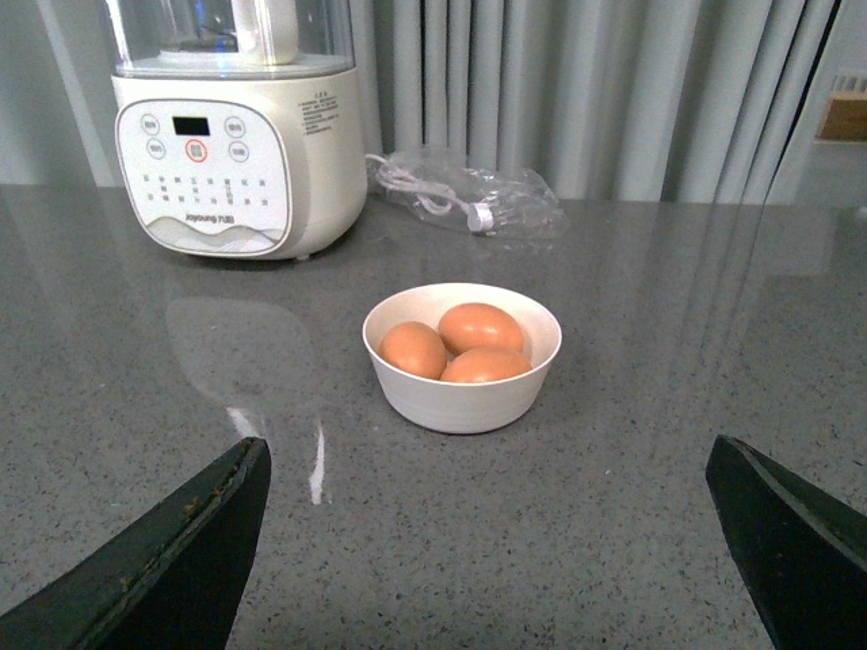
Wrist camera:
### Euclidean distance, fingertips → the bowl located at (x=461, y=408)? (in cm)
18.9

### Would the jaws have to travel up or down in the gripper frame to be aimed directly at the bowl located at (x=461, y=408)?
down

